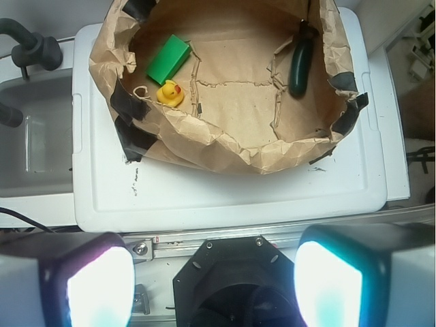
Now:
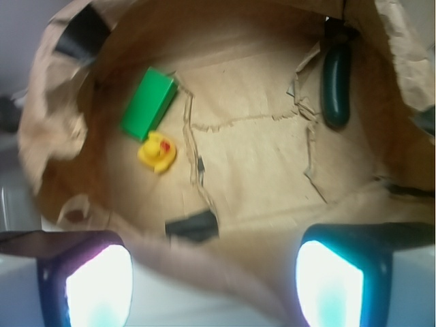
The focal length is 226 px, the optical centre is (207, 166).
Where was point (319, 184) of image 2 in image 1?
[278, 133]
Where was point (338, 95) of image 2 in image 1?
[300, 73]
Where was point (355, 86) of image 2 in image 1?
[313, 70]
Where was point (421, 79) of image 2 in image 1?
[337, 58]
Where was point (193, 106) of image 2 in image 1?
[200, 67]
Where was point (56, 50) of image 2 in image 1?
[123, 8]
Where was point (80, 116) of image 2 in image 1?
[132, 54]
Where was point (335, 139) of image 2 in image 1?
[294, 105]
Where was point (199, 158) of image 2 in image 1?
[199, 103]
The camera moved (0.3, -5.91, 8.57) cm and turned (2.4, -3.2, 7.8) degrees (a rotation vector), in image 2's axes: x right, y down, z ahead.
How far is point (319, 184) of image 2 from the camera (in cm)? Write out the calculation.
Match in image 1: (278, 133)
Lens distortion: small
Without the rotation = (278, 133) rotated by (-2.4, 3.2, -7.8) degrees = (287, 132)
Shift in y = 132 - 184 = -52 px
Pixels from centre = 132 - 166 = -34 px
Depth = (focal length · move down - pixels from centre · move ahead) / shift = (226 · (-5.91) - (-34) · 8.57) / (-52) = (-1335.66 - (-291.38)) / (-52) = -1044.28 / (-52) = 20.1 cm
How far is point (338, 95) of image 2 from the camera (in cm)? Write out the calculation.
Match in image 1: (300, 73)
Lens distortion: too large to triangulate
Depth ≈ 18.6 cm
